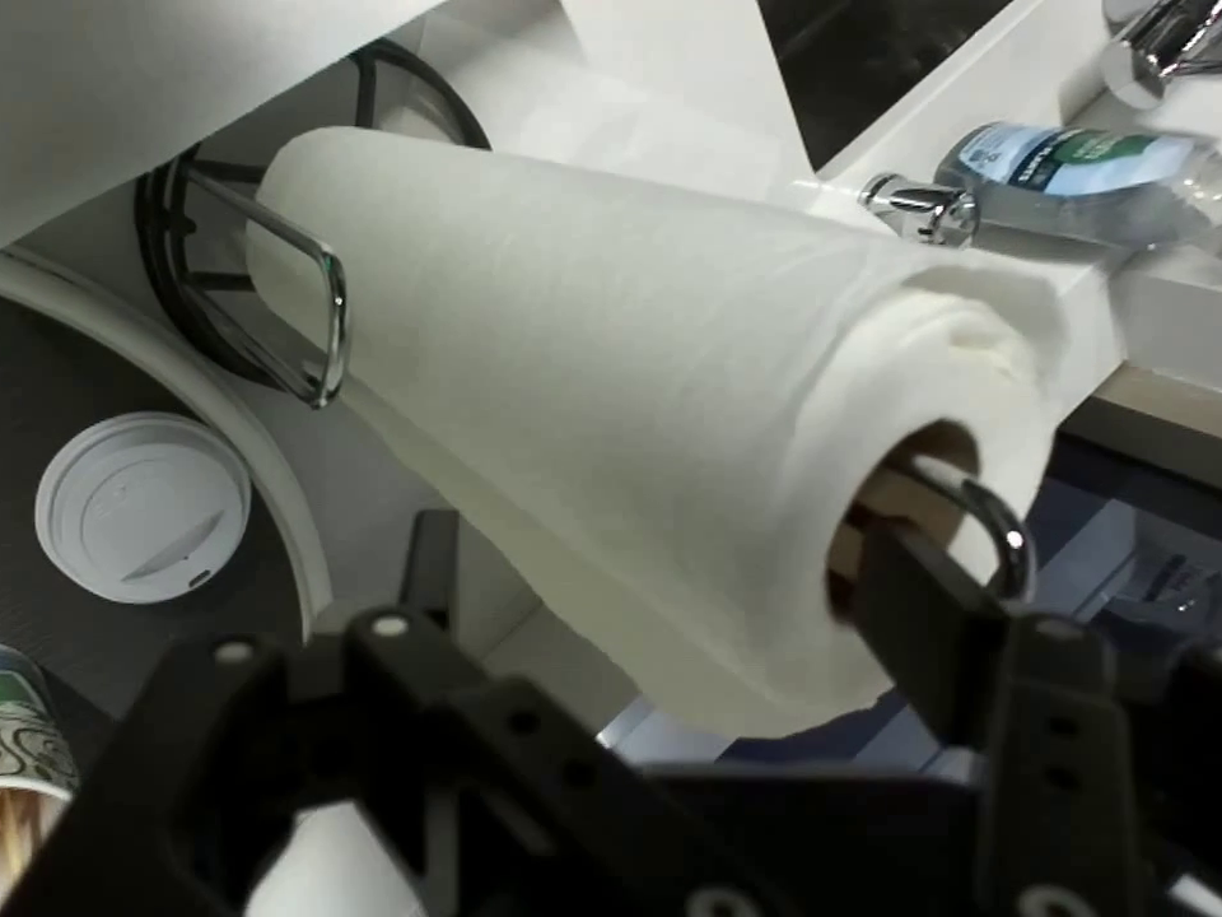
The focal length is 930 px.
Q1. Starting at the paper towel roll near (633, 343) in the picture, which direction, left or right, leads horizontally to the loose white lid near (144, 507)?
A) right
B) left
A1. B) left

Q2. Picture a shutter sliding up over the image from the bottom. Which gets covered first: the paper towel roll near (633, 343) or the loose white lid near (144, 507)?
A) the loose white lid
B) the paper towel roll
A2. A) the loose white lid

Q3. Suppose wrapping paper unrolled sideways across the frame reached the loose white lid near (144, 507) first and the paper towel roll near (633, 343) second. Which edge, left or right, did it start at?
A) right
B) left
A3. B) left

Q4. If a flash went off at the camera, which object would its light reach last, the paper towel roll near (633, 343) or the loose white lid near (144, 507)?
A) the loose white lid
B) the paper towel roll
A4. A) the loose white lid

